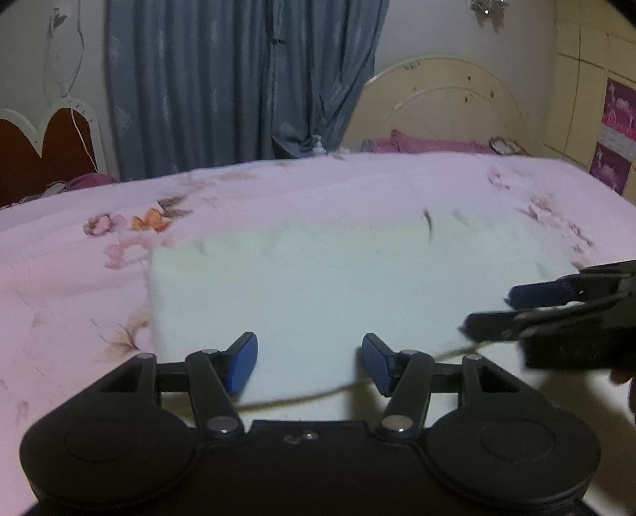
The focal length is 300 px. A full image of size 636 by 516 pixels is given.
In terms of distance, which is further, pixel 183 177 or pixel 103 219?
pixel 183 177

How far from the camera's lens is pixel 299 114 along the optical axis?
4.514 ft

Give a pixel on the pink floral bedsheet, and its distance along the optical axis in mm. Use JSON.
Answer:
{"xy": [80, 278], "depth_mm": 205}

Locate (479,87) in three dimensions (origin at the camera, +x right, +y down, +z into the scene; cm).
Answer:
(114.7, -124.6, 149.4)

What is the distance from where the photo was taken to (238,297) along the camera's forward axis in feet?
0.667

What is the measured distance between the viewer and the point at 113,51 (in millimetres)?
844

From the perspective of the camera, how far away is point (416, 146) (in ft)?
4.923

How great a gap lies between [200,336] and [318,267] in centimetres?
10.6

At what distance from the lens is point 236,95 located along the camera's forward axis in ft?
3.933

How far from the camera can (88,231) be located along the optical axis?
25.1 centimetres

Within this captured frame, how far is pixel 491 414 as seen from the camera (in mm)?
57

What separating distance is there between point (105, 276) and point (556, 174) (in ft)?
3.124

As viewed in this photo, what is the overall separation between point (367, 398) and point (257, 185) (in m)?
0.285

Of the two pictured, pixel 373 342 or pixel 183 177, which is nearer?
pixel 373 342

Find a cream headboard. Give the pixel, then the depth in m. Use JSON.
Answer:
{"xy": [445, 103], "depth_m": 1.516}

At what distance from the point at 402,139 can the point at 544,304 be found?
159.1 cm

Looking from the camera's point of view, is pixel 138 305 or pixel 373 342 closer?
pixel 373 342

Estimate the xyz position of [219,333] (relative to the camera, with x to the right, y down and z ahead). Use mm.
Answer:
(-57, 40, 176)

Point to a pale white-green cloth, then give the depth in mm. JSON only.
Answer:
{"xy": [318, 289], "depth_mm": 214}

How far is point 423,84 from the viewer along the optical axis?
1.417m
